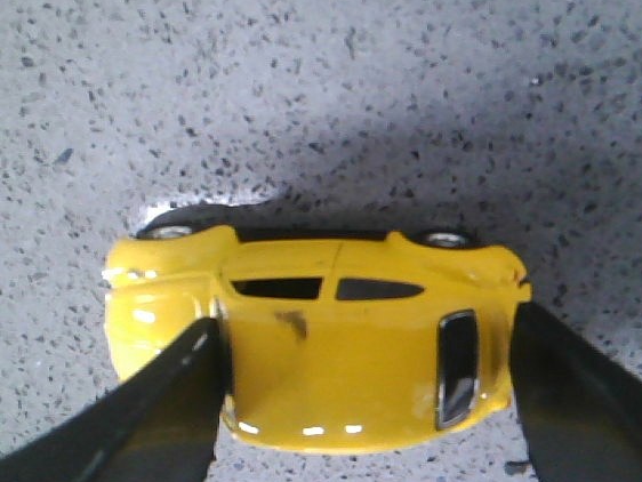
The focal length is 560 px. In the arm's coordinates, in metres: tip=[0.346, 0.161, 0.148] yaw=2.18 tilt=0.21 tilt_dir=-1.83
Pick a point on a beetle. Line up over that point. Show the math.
Beetle: at (344, 367)
Going straight down, the gripper lands at: (376, 353)
Error right in the picture ≈ -0.005 m
Error up in the picture ≈ 0.002 m
Picture right, in the arm's axes = (cos(yaw), sin(yaw)) = (cos(2.18), sin(2.18)) = (-0.572, 0.820)
Picture up, in the arm's axes = (-sin(yaw), cos(yaw)) = (-0.820, -0.572)
Move = error right × picture right + error up × picture up = -0.005 × (-0.572, 0.820) + 0.002 × (-0.820, -0.572) = (0.001, -0.005) m
New position = tip + move = (0.346, 0.161) + (0.001, -0.005) = (0.347, 0.156) m
Distance to move = √(0.001² + (-0.005)²) = 0.005 m
Lined up before the move (within 0.02 m)? 0.005 < 0.02, so yes
